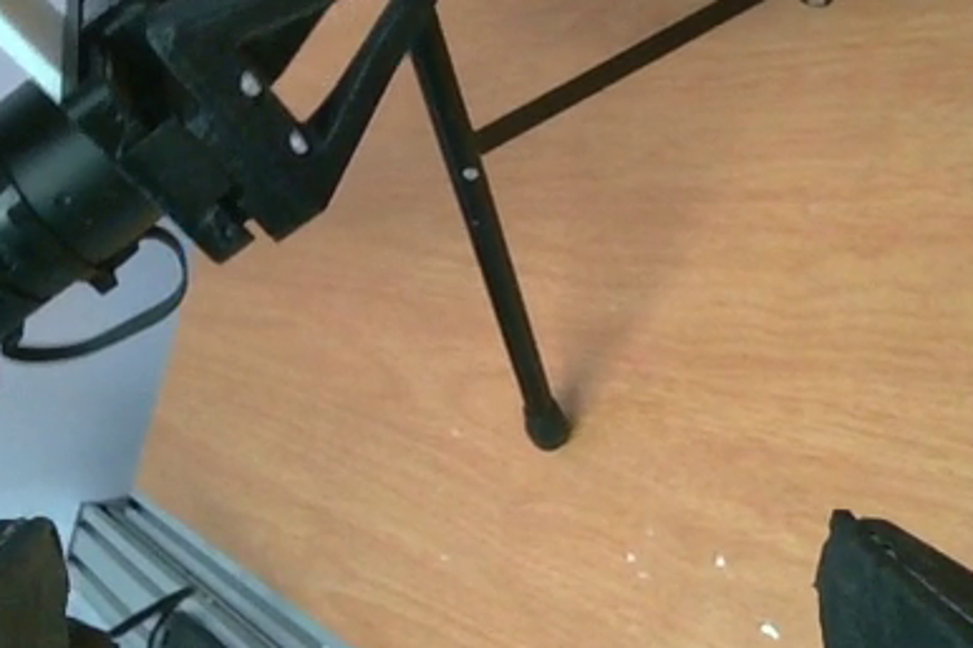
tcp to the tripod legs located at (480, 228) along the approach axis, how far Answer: That'd be 254 millimetres.
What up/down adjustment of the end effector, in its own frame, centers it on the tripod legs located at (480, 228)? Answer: Shift 89 millimetres down.
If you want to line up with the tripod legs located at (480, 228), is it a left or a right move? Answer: Right, no doubt.
